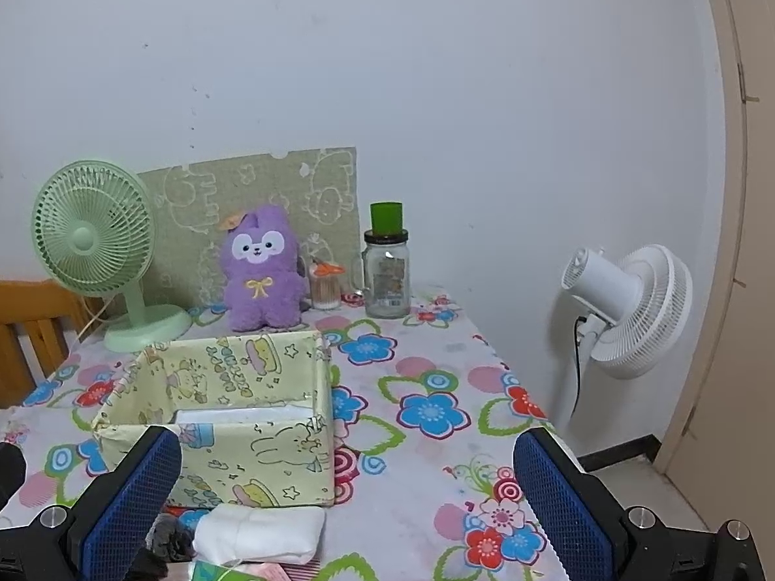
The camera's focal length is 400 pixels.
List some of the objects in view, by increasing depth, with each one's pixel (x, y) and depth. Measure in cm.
white folded cloth: [230, 534]; 24.6 cm
black cloth: [172, 541]; 24.8 cm
green fan: [93, 222]; 48.2 cm
white fan: [638, 307]; 62.4 cm
glass jar: [385, 257]; 63.1 cm
purple plush toy: [258, 257]; 65.0 cm

